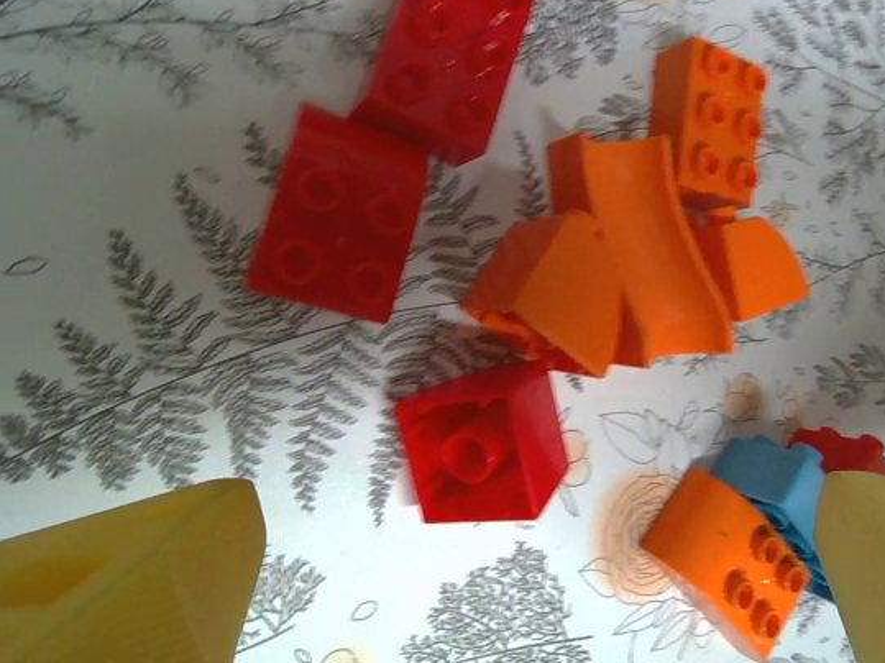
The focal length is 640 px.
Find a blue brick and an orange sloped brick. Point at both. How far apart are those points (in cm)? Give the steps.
Blue brick: pixel (780, 478), depth ≈ 19.6 cm
Orange sloped brick: pixel (729, 563), depth ≈ 19.4 cm
Gap across the image ≈ 3.0 cm
Depth gap = 19.6 − 19.4 = 0.2 cm
Total distance = √(gap across the image² + depth gap²) = √(3.0² + 0.2²) = 3.0 cm
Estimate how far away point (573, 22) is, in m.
0.20
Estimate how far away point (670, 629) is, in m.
0.21
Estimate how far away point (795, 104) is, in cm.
24.7
